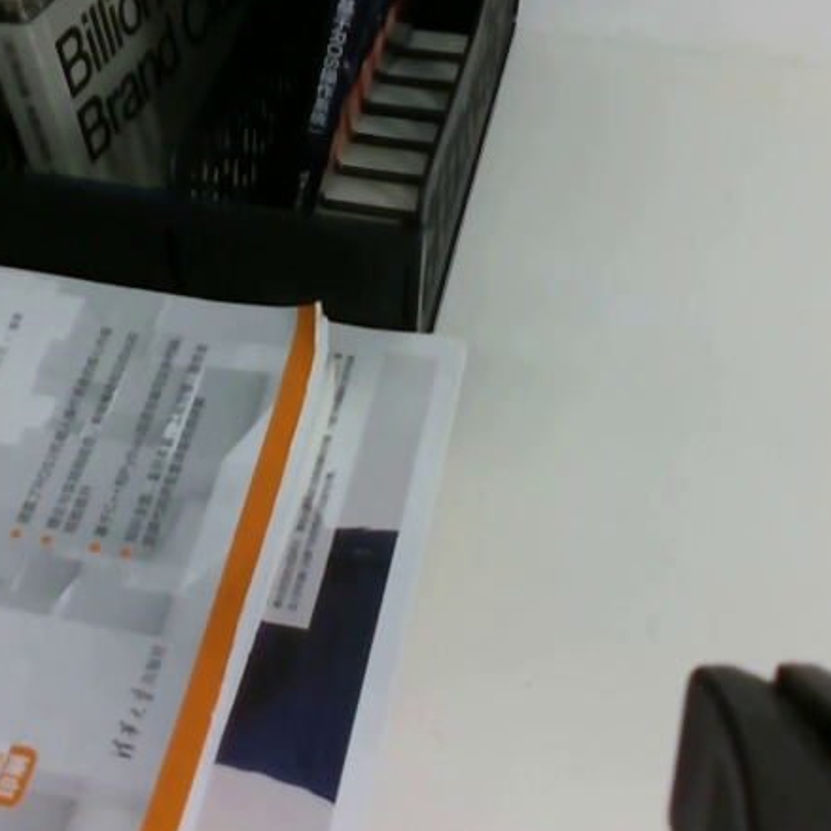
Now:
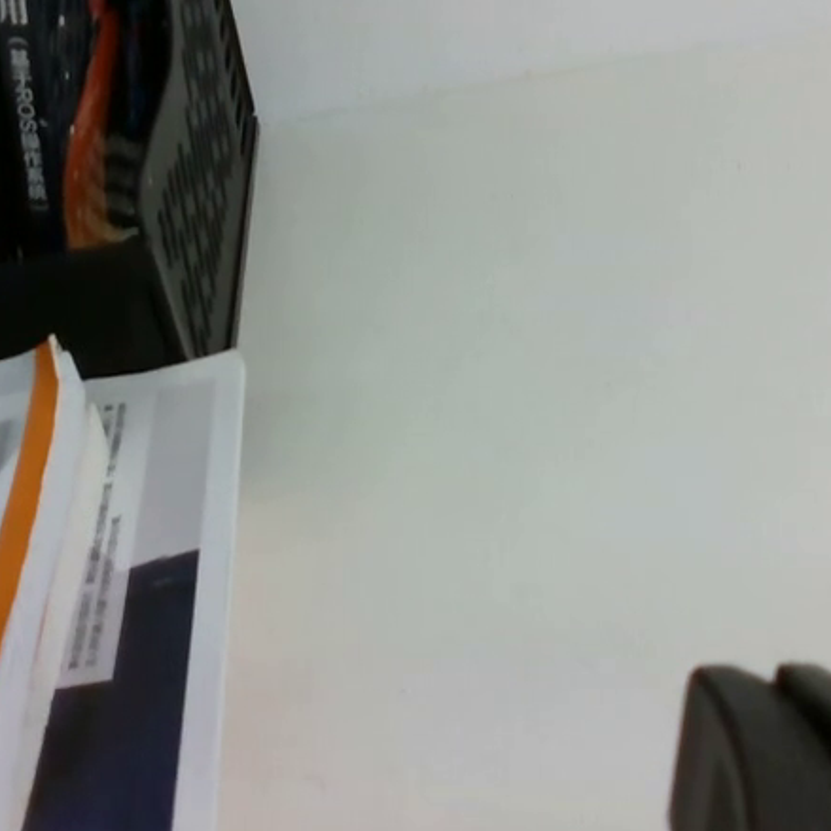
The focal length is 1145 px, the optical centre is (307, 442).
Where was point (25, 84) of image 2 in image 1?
[342, 28]
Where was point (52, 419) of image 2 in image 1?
[305, 385]
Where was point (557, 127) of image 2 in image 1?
[807, 131]
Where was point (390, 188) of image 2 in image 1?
[628, 151]
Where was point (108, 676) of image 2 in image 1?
[306, 624]
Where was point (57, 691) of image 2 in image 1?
[262, 624]
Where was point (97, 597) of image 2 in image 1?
[304, 546]
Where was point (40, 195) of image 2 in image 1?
[320, 122]
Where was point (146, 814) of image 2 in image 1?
[322, 757]
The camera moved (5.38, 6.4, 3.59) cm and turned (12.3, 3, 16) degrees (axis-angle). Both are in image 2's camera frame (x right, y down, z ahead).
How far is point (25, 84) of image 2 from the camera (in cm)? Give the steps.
Match in image 1: (342, 28)
Lens distortion: small
Without the rotation = (342, 28) rotated by (-12.3, -3, -16) degrees = (206, 300)
Shift in y = 300 - 84 = 216 px
Pixels from centre = 300 - 442 = -142 px
Depth = (focal length × move down - pixels from centre × move ahead) / shift = (1145 × 6.4 - (-142) × 3.59) / 216 = (7328 - (-509.78)) / 216 = 7837.78 / 216 = 36.3 cm
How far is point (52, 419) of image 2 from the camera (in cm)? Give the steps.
Match in image 1: (305, 385)
Lens distortion: small
Without the rotation = (305, 385) rotated by (-12.3, -3, -16) degrees = (264, 641)
Shift in y = 641 - 419 = 222 px
Pixels from centre = 641 - 442 = 199 px
Depth = (focal length × move down - pixels from centre × move ahead) / shift = (1145 × 6.4 - 199 × 3.59) / 222 = (7328 - 714.41) / 222 = 6613.59 / 222 = 29.8 cm
